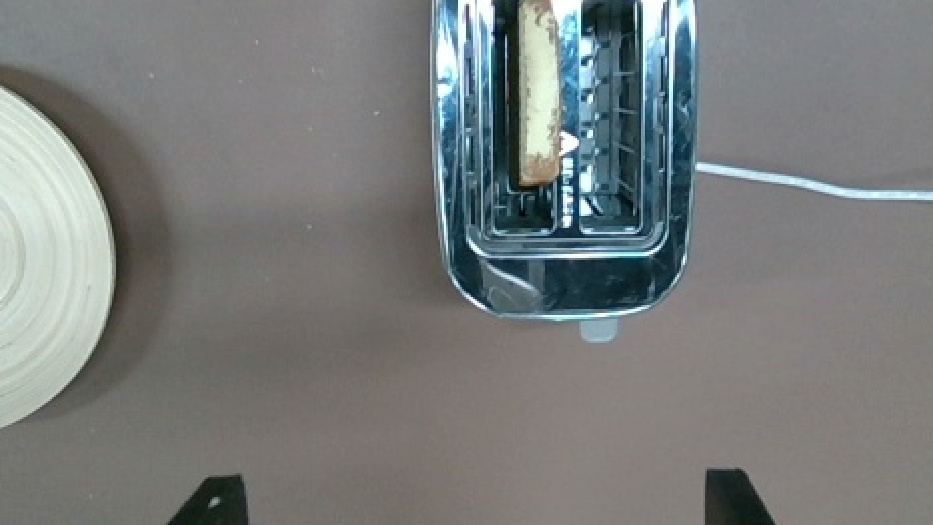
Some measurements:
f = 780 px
- Is the toaster at pixel (561, 11) positioned to the left or right of the gripper in this frame?
- right
- Tool tip moves 5 inches along its heading. Still short of the toaster at pixel (561, 11) afterwards? Write 1 for yes and 0 for no.
- 1
